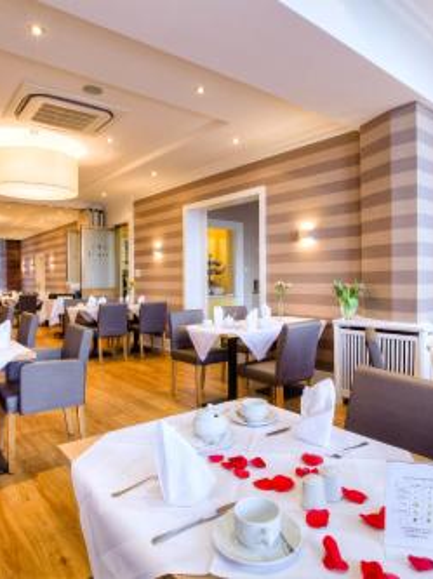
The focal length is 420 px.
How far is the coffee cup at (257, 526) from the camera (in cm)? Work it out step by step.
Edges: (257, 495), (257, 550)
Actual size: about 10.5 cm
Size in pixels = 550 - 495 = 55 px
Distance from the camera = focal length * actual size / size in pixels = 420 * 10.5 / 55 = 80.2 cm
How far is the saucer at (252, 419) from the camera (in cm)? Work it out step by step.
Edges: (230, 419), (276, 415)
Actual size: about 16.4 cm
Size in pixels = sqrt((276 - 230)^2 + (419 - 415)^2) = 46 px
Distance from the camera = focal length * actual size / size in pixels = 420 * 16.4 / 46 = 149.7 cm
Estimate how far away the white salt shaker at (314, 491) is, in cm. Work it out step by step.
Edges: (314, 474), (314, 508)
Actual size: about 7.8 cm
Size in pixels = 508 - 474 = 34 px
Distance from the camera = focal length * actual size / size in pixels = 420 * 7.8 / 34 = 96.4 cm
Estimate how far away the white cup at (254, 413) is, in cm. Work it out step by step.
Edges: (238, 411), (269, 411)
Actual size: about 10.6 cm
Size in pixels = 269 - 238 = 31 px
Distance from the camera = focal length * actual size / size in pixels = 420 * 10.6 / 31 = 143.6 cm
